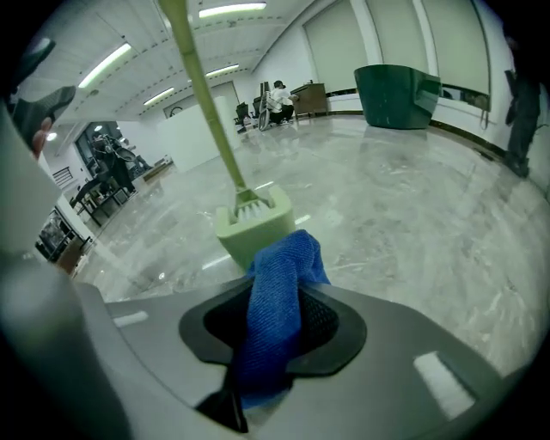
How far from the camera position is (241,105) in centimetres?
467.5

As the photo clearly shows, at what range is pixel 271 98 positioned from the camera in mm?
2186

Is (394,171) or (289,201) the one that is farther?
(394,171)

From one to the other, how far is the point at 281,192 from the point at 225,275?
175mm

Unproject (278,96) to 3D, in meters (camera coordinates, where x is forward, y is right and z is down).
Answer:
(2.200, 0.075, -2.516)

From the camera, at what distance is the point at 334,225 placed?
0.772 ft

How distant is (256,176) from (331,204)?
0.34 m

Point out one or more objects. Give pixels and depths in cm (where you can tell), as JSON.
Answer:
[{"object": "blue cloth", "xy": [277, 291]}, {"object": "floor", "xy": [412, 197]}, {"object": "toilet brush", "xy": [253, 224], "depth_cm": 12.7}]

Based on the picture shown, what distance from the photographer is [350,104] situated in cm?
208.4

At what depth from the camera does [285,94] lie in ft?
7.28

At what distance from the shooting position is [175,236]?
0.34m

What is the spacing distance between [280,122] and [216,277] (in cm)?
316.9

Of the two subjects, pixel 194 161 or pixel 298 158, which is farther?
pixel 194 161

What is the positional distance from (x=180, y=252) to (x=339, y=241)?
36.8 centimetres

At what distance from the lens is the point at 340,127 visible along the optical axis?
1020 millimetres

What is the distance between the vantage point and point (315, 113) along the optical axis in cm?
271.1

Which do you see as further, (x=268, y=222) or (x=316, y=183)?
(x=316, y=183)

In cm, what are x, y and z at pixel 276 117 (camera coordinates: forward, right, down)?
(243.0, 2.1, -211.5)
